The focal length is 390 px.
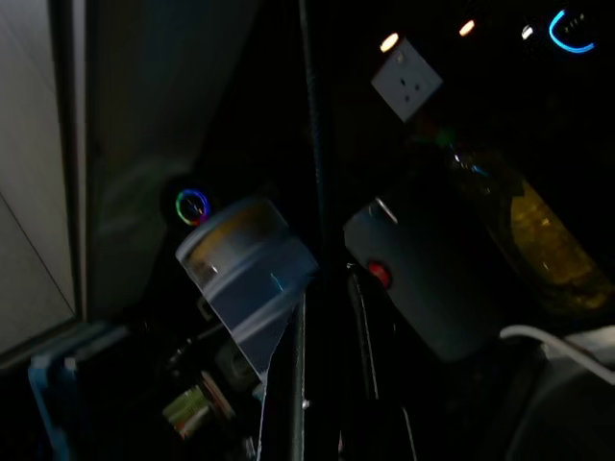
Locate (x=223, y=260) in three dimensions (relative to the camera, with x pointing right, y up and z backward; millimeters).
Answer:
(-142, -64, -664)

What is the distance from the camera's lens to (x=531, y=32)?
409 millimetres

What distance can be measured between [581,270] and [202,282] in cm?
55.2

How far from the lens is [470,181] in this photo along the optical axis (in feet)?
1.494

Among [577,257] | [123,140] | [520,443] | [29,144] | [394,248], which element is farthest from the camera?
[29,144]

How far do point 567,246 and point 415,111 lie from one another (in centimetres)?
25.2

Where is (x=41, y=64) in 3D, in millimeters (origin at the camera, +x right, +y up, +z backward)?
(-363, 218, -529)

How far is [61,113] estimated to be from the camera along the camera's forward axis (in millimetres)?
566

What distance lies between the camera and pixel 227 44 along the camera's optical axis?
23.86 inches

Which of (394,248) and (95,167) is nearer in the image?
(394,248)

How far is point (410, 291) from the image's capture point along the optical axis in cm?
50.4

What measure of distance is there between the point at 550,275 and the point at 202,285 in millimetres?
524

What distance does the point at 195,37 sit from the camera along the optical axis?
1.821 ft

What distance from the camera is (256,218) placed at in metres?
0.684

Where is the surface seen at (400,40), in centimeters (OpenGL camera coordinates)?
(12.4, 24.1, -50.7)

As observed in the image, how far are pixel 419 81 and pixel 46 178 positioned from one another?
704 mm

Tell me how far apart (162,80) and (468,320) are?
54.9 centimetres

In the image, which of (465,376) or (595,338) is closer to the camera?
(595,338)

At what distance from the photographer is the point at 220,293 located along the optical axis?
675mm

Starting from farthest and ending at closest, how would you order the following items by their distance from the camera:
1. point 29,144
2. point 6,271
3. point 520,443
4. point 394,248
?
point 6,271 > point 29,144 > point 394,248 > point 520,443

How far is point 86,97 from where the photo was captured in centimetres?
51.6

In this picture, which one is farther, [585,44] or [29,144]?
[29,144]

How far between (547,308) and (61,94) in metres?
0.700
